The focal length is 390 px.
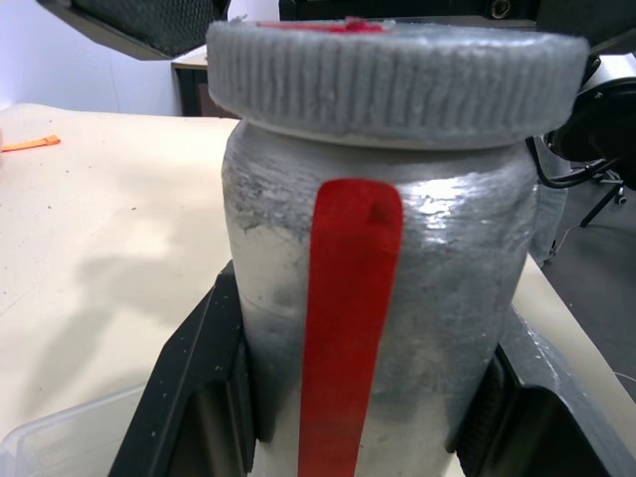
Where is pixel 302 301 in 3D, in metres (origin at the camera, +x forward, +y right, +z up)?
(0.055, -0.002, -0.009)

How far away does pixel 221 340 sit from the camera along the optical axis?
6.3cm

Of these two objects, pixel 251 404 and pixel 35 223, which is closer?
pixel 251 404

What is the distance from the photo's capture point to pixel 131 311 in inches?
11.11

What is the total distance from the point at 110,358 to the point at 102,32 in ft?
0.767

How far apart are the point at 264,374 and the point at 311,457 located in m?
0.017

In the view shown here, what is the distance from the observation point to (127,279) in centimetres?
31.3

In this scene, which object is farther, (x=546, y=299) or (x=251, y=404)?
(x=546, y=299)

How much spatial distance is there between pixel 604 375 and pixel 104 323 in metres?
0.340

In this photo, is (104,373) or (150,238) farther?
(150,238)

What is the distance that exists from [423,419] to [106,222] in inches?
15.71

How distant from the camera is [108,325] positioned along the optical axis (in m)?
0.269

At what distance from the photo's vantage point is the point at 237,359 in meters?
0.060

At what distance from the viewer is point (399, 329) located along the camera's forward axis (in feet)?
0.177

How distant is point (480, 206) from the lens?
54 mm

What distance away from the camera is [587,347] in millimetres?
272

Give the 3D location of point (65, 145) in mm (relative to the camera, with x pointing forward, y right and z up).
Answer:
(575, -374, 140)

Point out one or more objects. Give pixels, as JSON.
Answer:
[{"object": "box", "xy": [59, 441]}, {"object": "jar", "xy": [372, 299]}]
